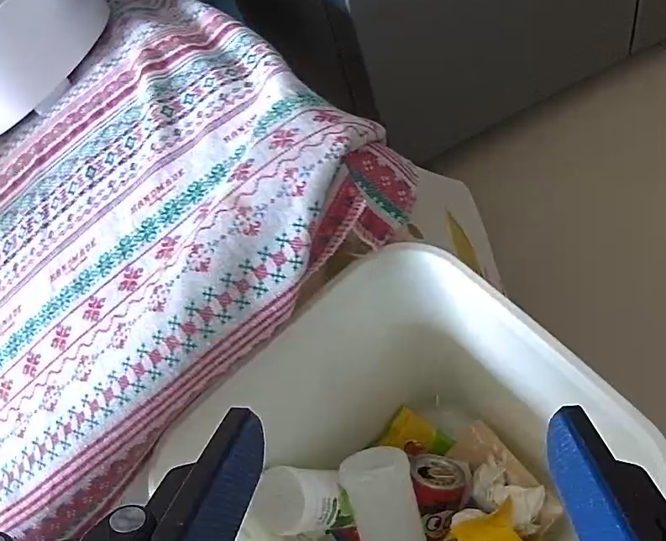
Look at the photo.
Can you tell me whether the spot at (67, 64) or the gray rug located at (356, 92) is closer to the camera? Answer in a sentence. No gray rug in view, so I can't say.
If I'm looking through this camera, how far away is the red can located at (437, 477)? (in cm) Answer in a sentence. I'd say 38.8cm.
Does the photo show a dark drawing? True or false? False
